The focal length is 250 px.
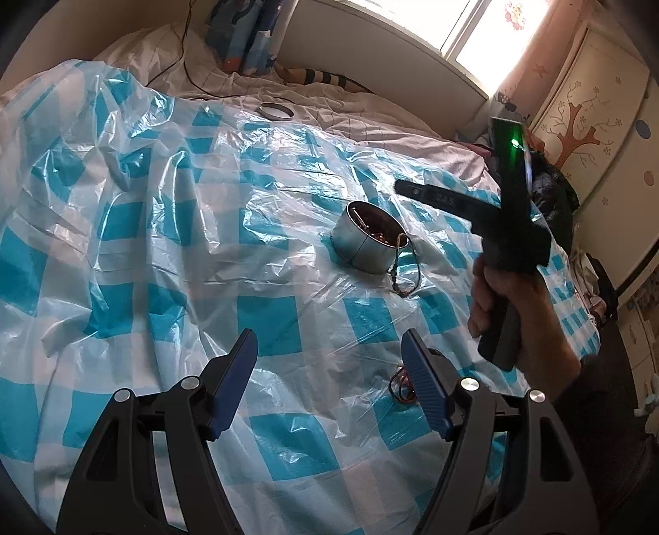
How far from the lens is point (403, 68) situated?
862 millimetres

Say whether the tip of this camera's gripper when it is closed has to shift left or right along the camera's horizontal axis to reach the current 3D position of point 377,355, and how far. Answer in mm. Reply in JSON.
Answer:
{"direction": "right", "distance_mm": 51}

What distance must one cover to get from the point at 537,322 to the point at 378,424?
0.162 m

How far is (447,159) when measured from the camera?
0.814 meters

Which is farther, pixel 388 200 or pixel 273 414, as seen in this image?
pixel 388 200

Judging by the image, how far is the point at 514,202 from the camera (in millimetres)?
148

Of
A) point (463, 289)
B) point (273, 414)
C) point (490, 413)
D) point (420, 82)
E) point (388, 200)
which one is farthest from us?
point (420, 82)

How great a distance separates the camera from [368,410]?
0.202 meters

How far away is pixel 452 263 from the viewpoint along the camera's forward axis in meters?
0.400

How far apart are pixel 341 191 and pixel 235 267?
26.2 cm

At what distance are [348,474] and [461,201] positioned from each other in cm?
22.5

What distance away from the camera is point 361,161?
1.822 feet

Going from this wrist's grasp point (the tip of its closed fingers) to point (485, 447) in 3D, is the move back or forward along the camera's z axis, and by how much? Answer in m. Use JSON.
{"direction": "back", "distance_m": 0.085}

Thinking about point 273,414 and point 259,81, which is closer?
point 273,414

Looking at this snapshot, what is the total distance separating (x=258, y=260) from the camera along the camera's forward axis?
9.70 inches

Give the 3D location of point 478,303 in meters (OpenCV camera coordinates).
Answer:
(0.137, 0.033, 0.199)

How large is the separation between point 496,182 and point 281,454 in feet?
3.924

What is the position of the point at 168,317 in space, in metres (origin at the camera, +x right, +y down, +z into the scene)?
(-0.138, 0.043, 0.187)

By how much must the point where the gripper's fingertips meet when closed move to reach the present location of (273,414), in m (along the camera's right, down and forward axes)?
(-0.041, 0.078, 0.038)

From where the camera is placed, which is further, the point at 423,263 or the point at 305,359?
the point at 423,263

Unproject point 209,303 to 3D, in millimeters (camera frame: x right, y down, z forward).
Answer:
(-107, 32, 213)

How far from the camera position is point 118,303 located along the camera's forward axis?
17.3 cm

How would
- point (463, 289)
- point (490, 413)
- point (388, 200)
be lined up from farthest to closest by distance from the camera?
point (388, 200), point (463, 289), point (490, 413)

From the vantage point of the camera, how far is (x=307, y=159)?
461 millimetres

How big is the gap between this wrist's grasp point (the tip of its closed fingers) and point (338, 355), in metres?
0.108

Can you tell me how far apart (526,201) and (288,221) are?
0.262 meters

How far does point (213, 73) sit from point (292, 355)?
77.5 centimetres
